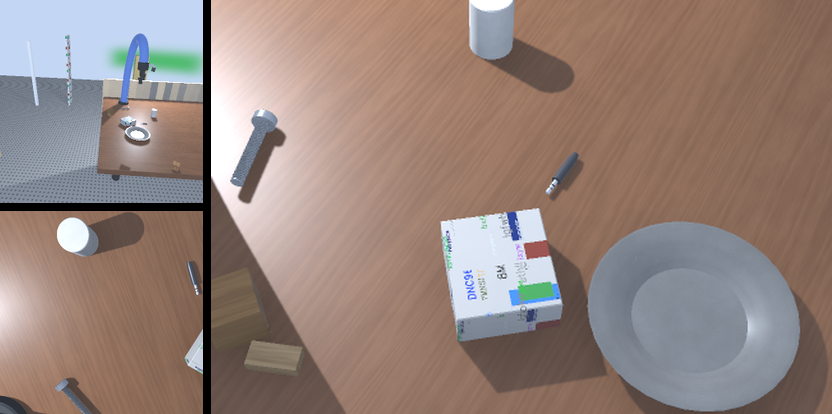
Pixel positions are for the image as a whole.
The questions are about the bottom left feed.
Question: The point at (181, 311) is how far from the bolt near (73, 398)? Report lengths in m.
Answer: Looks like 0.198 metres.

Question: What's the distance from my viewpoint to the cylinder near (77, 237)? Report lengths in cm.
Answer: Somewhere near 29.4 centimetres.

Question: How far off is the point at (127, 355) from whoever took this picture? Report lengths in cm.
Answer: 35.9 centimetres.

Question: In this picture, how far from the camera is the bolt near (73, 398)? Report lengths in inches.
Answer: Close to 14.5 inches.

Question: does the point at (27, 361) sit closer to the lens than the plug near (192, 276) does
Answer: no

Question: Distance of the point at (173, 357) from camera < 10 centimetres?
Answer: no

